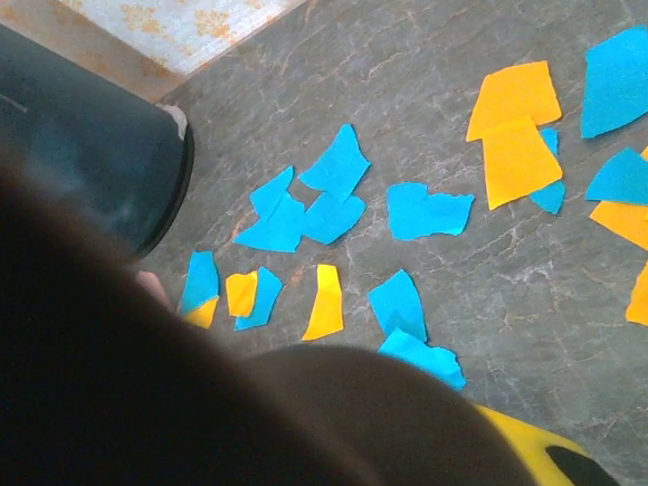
[request] I'm trying to tell which is farther from the camera, the table at pixel (418, 81) or the surface at (111, 50).
[reply] the surface at (111, 50)
[request] Given the surface at (607, 396) and the surface at (182, 269), return the one closer to the camera.
[reply] the surface at (607, 396)
[request] Which has the larger depth value, the surface at (549, 335) or the paper scraps at pixel (429, 209)?
[reply] the paper scraps at pixel (429, 209)
[request] Nearer to camera: the surface at (465, 95), or the surface at (631, 324)?
[reply] the surface at (631, 324)
[request] Distance between the table at pixel (418, 81) and the surface at (465, 95) please
[reply] 5.2 cm
[request] Need depth of the surface at (299, 310) from the camera.
[reply] 39.2 cm
[request] Distance from the surface at (631, 324) to the paper scraps at pixel (429, 209)?
[reply] 15.0 cm
